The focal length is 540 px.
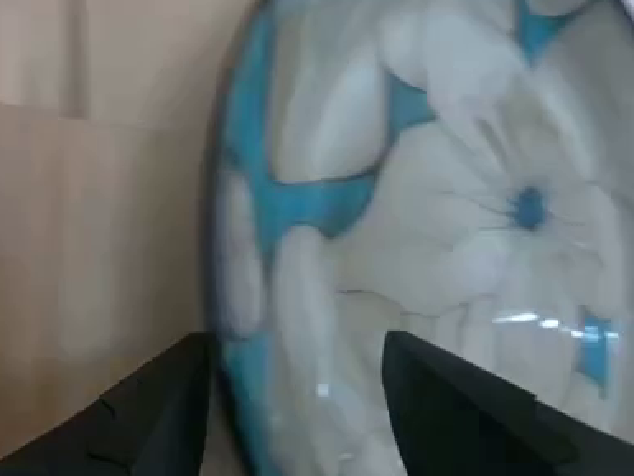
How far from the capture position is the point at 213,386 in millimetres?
108

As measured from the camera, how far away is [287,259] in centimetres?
12.0

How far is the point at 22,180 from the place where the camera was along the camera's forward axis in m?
0.092

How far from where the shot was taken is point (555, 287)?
0.179 metres

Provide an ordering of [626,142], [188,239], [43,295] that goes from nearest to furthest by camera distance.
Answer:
[43,295] < [188,239] < [626,142]

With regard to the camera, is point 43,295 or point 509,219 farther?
point 509,219

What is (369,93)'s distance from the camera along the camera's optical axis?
0.140 metres

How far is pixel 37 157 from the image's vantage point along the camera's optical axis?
0.094 meters

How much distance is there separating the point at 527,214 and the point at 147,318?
0.123m

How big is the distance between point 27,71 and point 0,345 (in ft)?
0.168

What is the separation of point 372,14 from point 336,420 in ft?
0.337

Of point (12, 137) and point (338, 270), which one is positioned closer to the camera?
point (12, 137)

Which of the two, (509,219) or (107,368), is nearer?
(107,368)

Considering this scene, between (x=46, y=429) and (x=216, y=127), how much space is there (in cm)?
7.1

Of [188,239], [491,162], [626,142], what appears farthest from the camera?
[626,142]

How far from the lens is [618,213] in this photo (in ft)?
0.663

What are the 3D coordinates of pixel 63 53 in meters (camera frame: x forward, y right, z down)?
(0.100, -0.050, -0.036)

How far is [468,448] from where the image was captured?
7.5 centimetres

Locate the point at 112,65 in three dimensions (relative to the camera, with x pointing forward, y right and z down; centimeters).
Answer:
(10.7, -4.2, -3.6)

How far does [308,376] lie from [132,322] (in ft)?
0.137

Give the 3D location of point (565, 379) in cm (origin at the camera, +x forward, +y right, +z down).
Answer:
(17.6, 7.7, 4.5)

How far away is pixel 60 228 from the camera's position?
95 mm
